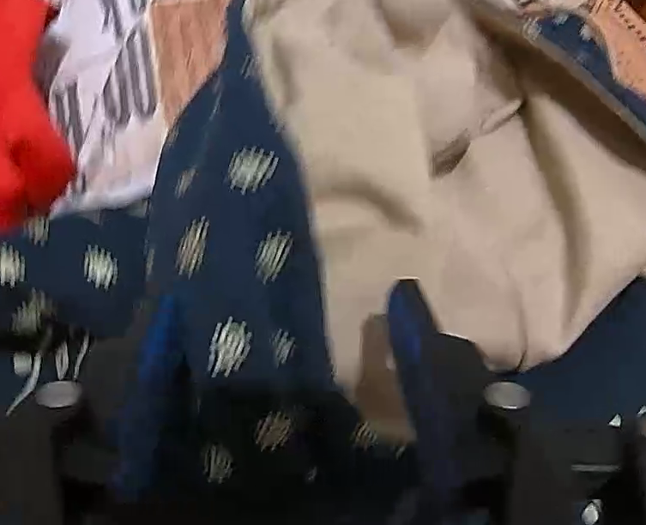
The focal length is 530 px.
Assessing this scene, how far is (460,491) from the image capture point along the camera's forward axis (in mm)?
72

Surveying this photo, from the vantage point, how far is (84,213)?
0.558 ft

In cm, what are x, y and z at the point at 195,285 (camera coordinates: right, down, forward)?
(-2.8, 0.6, 11.5)

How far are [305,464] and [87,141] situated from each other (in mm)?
193

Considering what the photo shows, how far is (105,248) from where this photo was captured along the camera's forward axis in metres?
0.163

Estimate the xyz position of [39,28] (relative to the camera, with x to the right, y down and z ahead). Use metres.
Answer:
(-0.147, -0.116, 0.223)

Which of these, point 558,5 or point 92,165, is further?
point 558,5

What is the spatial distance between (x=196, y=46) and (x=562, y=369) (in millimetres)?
229

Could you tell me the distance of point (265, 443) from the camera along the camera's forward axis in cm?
11.0

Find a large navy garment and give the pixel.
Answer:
[232, 224]

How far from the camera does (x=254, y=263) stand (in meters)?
0.117

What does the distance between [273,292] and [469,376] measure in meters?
0.046

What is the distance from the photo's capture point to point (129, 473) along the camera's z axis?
72mm

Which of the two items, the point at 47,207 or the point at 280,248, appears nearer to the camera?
the point at 280,248

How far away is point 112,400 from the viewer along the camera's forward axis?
0.083 m

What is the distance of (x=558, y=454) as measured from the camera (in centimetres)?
7.3

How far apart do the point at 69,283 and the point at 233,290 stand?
7.0cm
